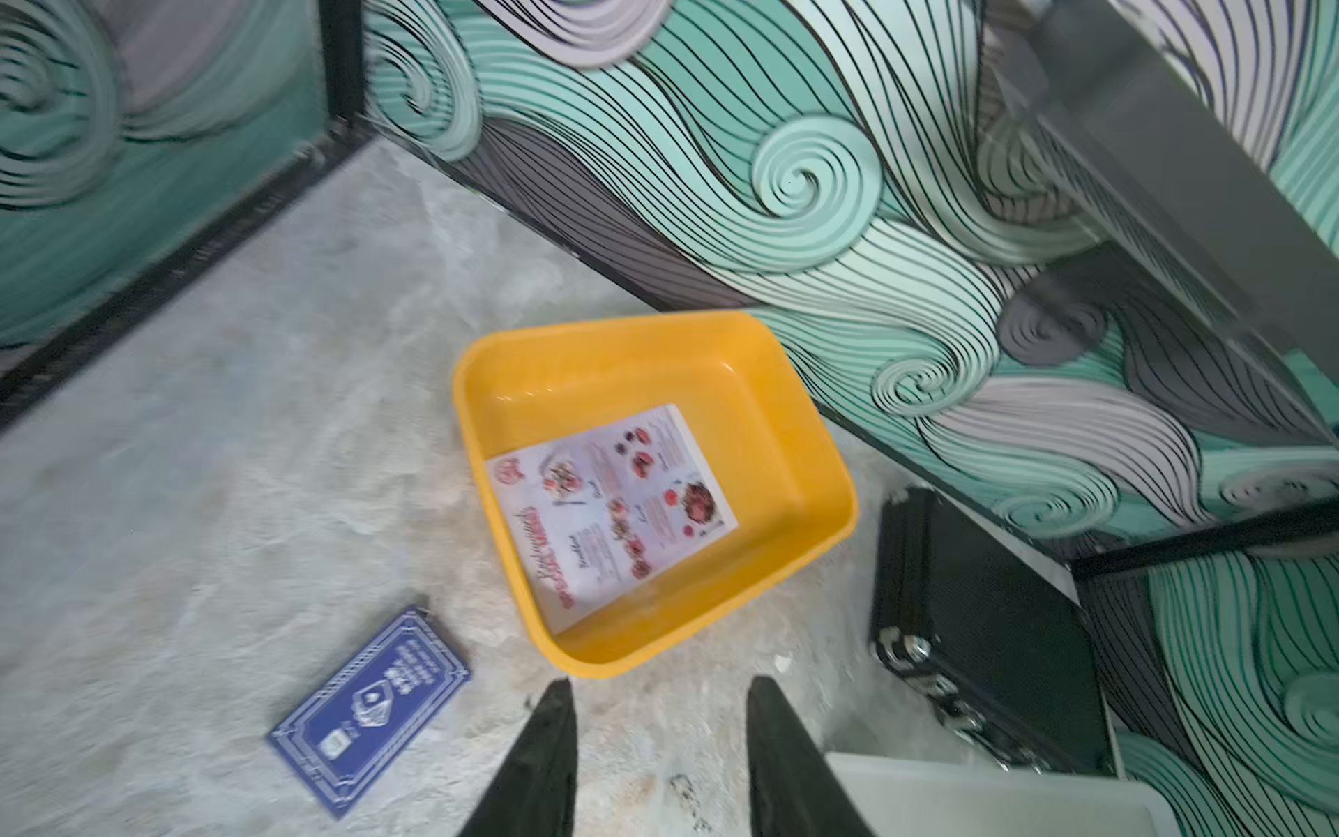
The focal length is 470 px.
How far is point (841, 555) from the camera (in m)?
0.531
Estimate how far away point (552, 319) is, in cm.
48.0
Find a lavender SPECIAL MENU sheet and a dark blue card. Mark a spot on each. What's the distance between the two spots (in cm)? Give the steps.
Lavender SPECIAL MENU sheet: at (611, 501), depth ~ 42.7 cm
Dark blue card: at (351, 727), depth ~ 27.5 cm
Difference across the image ~ 17.0 cm
Depth difference = 42.7 - 27.5 = 15.2 cm
Straight-line distance = sqrt(difference across the image**2 + depth difference**2) = sqrt(17.0**2 + 15.2**2) = 22.8 cm
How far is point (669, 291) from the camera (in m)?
0.592
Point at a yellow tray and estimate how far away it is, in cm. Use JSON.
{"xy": [551, 381], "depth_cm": 44.1}
